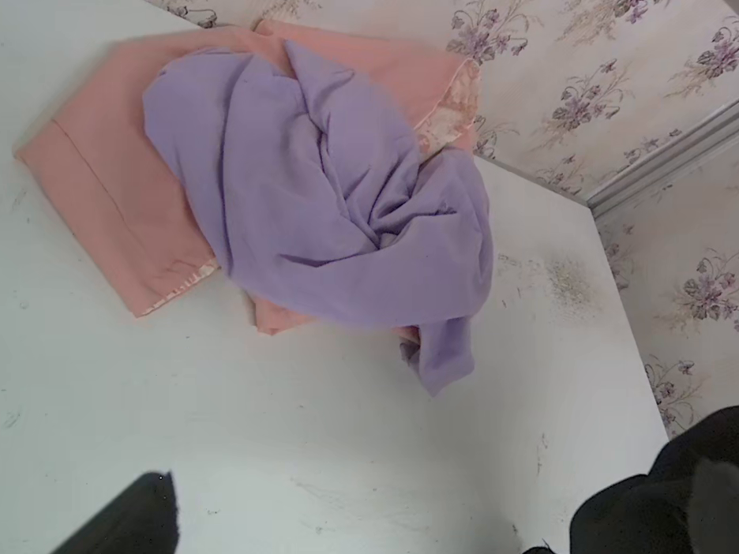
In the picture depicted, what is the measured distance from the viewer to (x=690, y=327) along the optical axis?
0.799 meters

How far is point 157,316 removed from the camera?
15.62 inches

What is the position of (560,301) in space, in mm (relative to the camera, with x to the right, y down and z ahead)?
(262, 29, 707)

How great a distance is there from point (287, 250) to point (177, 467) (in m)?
0.142

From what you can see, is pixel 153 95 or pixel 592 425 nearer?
pixel 153 95

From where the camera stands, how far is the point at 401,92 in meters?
0.570

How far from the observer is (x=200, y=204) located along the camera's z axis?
0.392 metres

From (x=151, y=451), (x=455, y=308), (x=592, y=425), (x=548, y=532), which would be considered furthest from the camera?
(x=592, y=425)

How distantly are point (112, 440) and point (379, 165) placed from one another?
0.259 m

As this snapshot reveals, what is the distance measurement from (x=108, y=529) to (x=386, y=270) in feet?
1.066

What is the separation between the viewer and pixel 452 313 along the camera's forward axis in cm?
46.0

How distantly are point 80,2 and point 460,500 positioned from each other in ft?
1.673

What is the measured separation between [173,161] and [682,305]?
774 millimetres

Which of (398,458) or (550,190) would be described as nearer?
(398,458)

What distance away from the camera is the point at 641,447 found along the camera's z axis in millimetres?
682

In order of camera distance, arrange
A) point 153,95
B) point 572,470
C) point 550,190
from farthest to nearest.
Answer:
point 550,190 > point 572,470 > point 153,95

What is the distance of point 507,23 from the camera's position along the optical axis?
600 mm

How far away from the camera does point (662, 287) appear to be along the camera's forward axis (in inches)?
33.03

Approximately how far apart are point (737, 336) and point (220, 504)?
0.736 m

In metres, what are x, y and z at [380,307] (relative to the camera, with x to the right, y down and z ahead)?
(0.011, 0.019, 0.415)

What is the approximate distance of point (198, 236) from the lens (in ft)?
1.370

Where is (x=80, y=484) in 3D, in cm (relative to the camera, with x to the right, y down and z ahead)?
(-15.7, 10.4, 34.0)

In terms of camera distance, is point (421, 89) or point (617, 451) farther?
point (617, 451)
